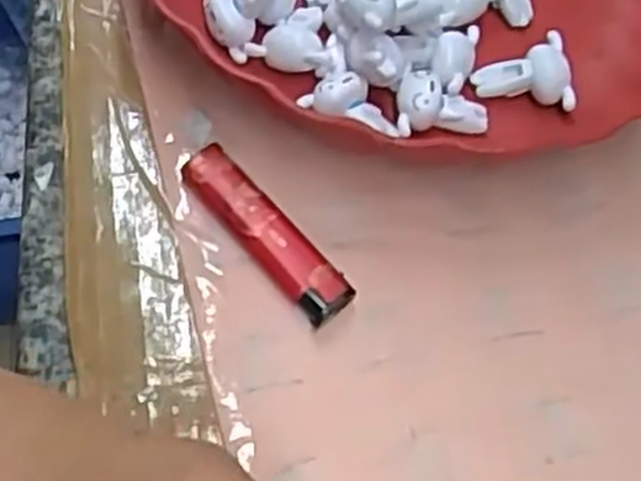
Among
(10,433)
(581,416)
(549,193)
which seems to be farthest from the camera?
(549,193)

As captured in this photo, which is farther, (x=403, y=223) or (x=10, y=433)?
(x=403, y=223)

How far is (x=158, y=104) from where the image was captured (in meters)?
0.354

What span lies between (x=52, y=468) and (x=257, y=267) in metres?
0.130

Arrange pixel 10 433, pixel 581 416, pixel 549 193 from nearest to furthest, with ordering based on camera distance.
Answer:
pixel 10 433 < pixel 581 416 < pixel 549 193

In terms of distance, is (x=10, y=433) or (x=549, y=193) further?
(x=549, y=193)

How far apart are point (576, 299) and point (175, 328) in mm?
144

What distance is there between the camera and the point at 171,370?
12.04 inches

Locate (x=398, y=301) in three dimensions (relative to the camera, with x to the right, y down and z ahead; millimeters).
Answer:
(27, 21, 333)

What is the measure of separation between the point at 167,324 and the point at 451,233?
0.360 feet

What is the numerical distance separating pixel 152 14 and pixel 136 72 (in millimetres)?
31

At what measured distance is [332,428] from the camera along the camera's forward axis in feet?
1.008

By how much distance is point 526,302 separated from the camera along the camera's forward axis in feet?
1.120

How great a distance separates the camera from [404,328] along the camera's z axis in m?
0.328

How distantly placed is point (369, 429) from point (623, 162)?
0.152 metres

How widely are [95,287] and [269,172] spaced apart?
0.078 m

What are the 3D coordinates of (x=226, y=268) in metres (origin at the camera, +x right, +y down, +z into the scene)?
(-0.033, 0.010, 0.326)

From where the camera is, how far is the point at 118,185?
0.334 meters

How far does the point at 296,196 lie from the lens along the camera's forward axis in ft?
1.129

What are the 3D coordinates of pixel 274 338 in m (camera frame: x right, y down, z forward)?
(-0.016, 0.033, 0.318)

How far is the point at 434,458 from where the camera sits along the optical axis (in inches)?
12.15

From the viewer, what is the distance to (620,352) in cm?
33.9
